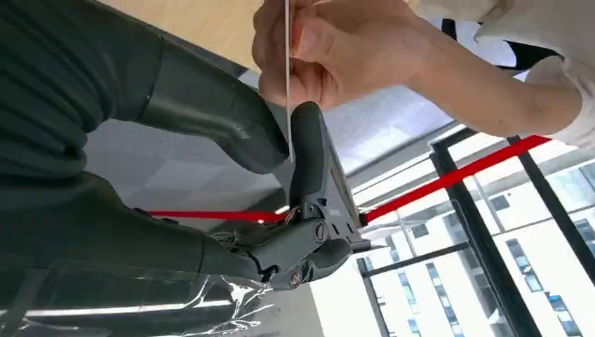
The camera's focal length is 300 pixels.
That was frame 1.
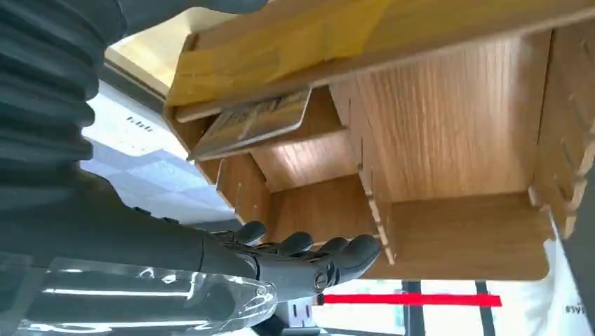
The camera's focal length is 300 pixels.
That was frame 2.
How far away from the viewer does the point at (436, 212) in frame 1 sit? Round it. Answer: 3.5 metres.
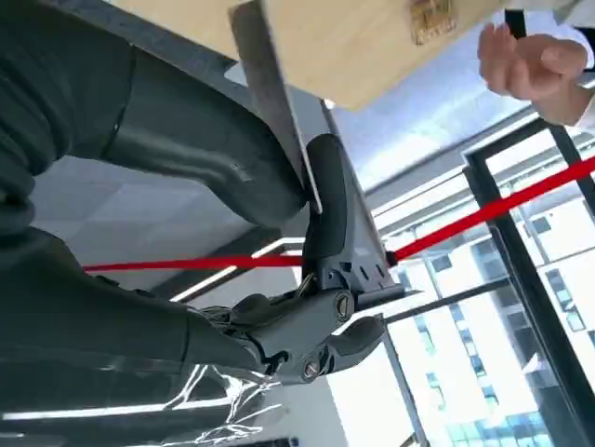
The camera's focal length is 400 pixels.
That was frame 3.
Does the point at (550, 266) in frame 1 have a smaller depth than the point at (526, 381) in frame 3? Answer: Yes.
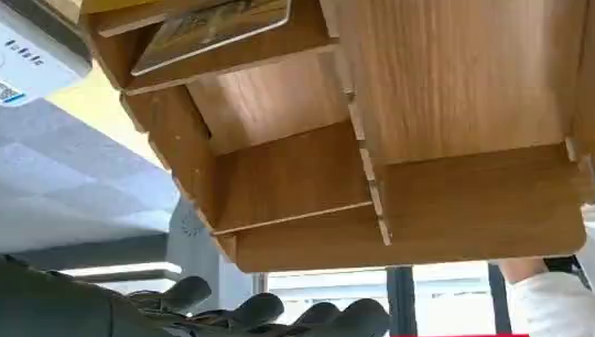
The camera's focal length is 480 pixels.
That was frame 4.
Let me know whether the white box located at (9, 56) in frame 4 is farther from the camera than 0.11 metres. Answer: Yes.
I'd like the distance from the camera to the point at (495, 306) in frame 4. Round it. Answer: 3.5 metres.
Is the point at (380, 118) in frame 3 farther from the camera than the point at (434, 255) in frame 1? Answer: No.
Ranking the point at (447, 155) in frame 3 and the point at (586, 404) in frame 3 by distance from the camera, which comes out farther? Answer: The point at (447, 155) in frame 3.
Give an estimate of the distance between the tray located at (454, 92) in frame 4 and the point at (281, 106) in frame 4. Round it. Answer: 0.1 metres.
